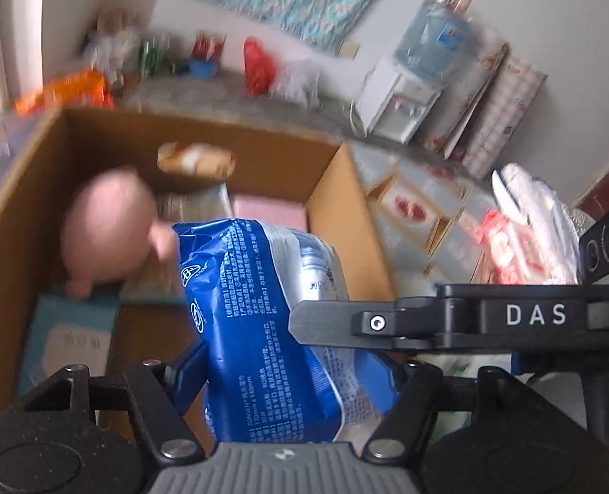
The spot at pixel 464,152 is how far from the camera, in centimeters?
Close to 192.3 centimeters.

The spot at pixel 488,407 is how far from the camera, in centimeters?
Close to 7.4 centimeters.

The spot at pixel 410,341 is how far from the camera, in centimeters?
Close to 10.2 centimeters.

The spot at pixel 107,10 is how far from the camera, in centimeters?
Close to 122.2 centimeters.

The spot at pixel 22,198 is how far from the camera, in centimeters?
Close to 19.2 centimeters.

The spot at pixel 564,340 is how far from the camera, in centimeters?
Close to 7.9 centimeters.

